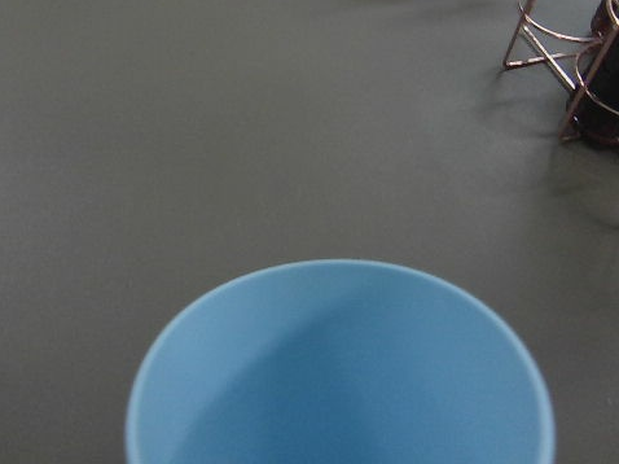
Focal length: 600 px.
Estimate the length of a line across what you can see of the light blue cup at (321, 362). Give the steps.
Actual span ≈ 9.0 cm
Edges: (143, 362), (532, 362)
Span in pixels = 532 - 143 = 389 px
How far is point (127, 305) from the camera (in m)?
0.347
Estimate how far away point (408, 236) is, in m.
0.389
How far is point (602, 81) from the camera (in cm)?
42.0
